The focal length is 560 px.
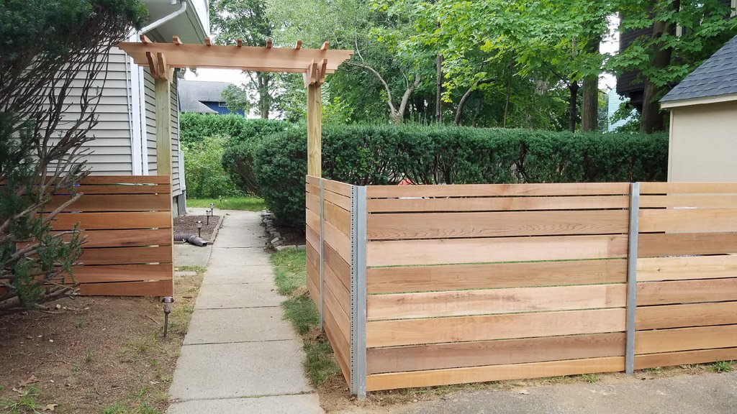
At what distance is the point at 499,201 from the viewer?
11.9 ft

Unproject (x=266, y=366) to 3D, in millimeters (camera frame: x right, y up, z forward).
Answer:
(-757, -1190, 4152)

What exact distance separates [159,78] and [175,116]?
291 inches

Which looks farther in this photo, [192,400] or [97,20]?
[97,20]

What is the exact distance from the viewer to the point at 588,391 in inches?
144

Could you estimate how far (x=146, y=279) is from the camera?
223 inches

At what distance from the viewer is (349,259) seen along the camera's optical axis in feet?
11.6

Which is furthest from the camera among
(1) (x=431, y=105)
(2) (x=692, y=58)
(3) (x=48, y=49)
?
(1) (x=431, y=105)

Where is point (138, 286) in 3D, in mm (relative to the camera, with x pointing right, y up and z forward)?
(-2333, -807, 5668)

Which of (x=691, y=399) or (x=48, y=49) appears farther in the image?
(x=48, y=49)

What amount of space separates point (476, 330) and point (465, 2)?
1156cm

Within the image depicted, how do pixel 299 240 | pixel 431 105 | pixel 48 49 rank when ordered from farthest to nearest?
pixel 431 105, pixel 299 240, pixel 48 49

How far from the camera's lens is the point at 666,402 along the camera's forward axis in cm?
348

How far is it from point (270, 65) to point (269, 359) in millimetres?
2995

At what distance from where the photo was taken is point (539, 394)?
357 cm

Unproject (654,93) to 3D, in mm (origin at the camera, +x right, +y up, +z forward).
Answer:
(6485, 2586, 12664)

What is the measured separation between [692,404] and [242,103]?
3419cm

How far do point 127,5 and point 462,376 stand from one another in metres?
4.09

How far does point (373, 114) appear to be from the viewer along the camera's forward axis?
25.5m

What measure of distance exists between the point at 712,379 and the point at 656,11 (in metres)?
10.1

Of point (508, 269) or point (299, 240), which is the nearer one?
point (508, 269)

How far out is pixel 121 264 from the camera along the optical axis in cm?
559

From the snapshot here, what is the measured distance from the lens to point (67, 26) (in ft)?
13.8
